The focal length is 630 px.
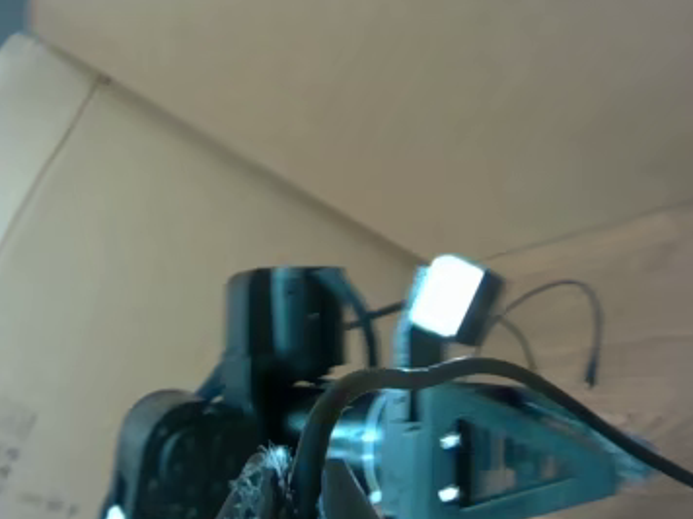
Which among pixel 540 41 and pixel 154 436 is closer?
pixel 154 436

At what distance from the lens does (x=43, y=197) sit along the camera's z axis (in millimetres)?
902

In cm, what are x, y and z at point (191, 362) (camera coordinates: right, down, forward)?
(-23.7, 15.7, 95.3)

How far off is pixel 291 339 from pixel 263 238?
0.73m

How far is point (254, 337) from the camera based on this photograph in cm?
34.2

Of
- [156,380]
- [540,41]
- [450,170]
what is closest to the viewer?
[540,41]

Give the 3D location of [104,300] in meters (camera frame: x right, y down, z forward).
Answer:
(-0.355, 0.060, 0.906)

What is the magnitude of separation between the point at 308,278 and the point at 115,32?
603mm

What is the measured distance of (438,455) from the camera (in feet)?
0.80

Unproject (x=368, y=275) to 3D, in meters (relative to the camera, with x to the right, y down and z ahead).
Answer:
(0.039, 0.028, 1.159)

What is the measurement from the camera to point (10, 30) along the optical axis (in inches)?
133.19

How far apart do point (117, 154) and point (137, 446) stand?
752mm

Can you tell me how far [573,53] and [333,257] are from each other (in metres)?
0.61

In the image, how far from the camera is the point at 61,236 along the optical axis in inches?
35.43

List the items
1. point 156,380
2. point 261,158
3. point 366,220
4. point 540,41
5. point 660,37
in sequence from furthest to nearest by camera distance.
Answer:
1. point 366,220
2. point 261,158
3. point 156,380
4. point 540,41
5. point 660,37

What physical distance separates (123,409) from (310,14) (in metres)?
0.59

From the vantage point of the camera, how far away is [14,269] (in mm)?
854

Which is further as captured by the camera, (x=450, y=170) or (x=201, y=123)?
(x=201, y=123)

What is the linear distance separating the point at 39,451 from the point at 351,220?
633mm

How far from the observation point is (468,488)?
24.5 centimetres

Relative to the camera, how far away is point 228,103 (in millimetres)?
870

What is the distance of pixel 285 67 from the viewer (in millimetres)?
754

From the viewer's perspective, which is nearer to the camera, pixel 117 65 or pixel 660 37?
pixel 660 37
